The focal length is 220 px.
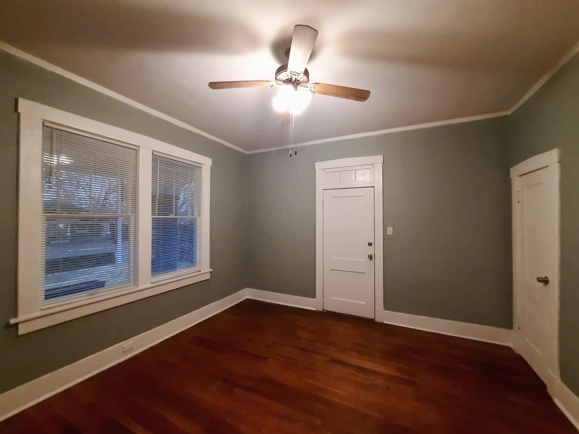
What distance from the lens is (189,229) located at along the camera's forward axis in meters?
3.07

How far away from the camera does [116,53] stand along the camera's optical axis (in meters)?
1.67

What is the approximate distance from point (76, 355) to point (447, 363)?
3488mm

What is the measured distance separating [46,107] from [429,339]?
4456 mm

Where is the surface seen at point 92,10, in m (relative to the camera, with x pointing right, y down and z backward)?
(-1.19, -1.25, -1.33)

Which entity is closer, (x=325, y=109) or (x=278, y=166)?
(x=325, y=109)

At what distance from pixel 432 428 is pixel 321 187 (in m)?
2.80

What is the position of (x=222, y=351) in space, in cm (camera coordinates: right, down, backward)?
(-73, 147, -239)

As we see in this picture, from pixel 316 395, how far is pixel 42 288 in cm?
241

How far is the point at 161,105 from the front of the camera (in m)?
2.45

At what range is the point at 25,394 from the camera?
1667mm

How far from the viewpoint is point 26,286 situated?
1.69 m

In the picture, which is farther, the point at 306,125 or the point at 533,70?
the point at 306,125

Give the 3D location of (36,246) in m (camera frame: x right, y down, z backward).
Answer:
(-2.00, 0.23, -1.72)

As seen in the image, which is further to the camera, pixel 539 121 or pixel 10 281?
pixel 539 121

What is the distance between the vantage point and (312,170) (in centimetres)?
358

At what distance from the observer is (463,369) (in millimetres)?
2107

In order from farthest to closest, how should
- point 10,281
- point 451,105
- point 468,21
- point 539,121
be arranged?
point 451,105 > point 539,121 > point 10,281 > point 468,21

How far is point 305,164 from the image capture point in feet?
11.9

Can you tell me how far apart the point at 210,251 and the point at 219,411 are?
6.65 feet

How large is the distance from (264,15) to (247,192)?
2920mm

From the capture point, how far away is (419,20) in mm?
1371

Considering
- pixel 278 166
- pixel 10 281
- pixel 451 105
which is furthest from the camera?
pixel 278 166
